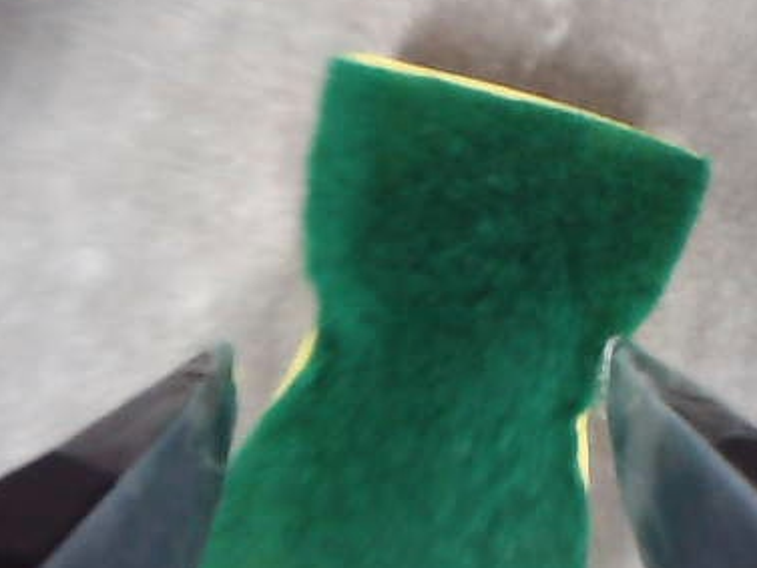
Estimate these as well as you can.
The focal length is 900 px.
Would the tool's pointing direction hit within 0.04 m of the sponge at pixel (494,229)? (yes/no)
yes
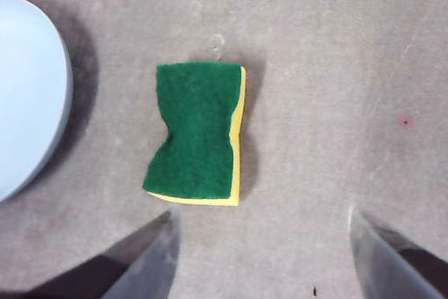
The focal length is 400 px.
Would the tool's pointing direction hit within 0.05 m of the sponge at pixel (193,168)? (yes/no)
no
